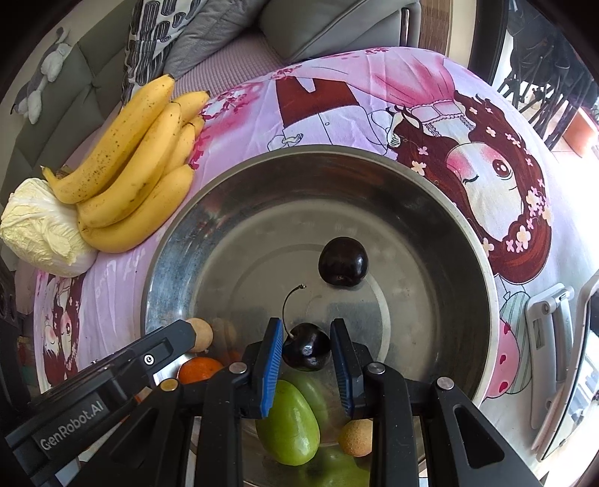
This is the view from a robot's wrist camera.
Prompt: Checking: how far is the green fruit located at (292,427) from my camera right now in inches?
Response: 4.1

Prompt: Work out how far the steel bowl located at (431,210) is from the stemmed cherry located at (306,347). Report lengths in inches.
Response: 4.2

Prompt: Does pixel (349,366) sit beyond the 1 inch mark from the camera?
Response: Yes.

Prompt: For this image, is the loose cherry located at (343,264) less than 9 inches away from the camera?
Response: Yes.

Prompt: Less than 8 inches from the camera: is that where the steel bowl located at (431,210) is?
Response: Yes.

Prompt: Which lies at a shorter distance from the camera: the stemmed cherry located at (306,347) or pixel (157,286)?
Response: stemmed cherry located at (306,347)

Prompt: Between pixel (179,198) and pixel (358,247), which is at greater depth?
Response: pixel (179,198)

